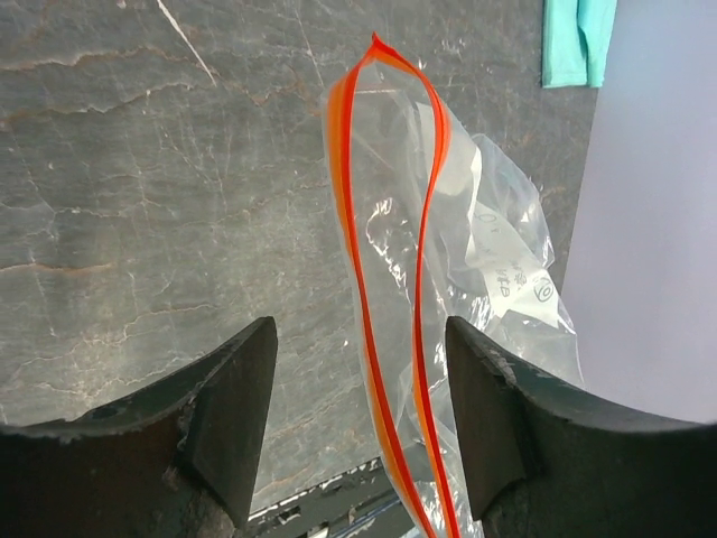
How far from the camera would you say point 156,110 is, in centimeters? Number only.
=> 22.5
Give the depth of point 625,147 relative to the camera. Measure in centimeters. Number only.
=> 75.5
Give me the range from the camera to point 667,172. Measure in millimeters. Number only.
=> 717
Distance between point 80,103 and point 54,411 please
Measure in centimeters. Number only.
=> 14.9
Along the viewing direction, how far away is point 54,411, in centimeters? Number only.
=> 21.3
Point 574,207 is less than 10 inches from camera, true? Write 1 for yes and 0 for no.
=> 0
